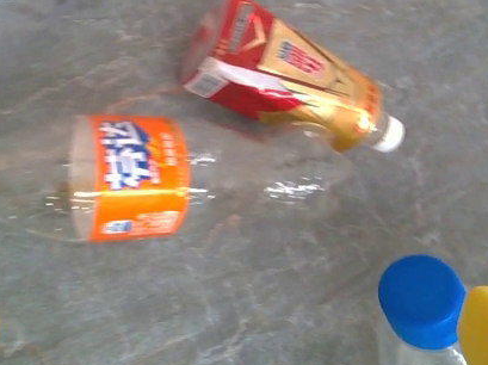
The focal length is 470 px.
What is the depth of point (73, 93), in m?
0.307
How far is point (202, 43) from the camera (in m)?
0.326
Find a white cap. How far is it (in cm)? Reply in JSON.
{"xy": [394, 135], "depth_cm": 37.6}
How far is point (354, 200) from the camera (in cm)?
39.6
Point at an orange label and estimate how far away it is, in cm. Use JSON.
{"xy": [142, 155], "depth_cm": 24.1}
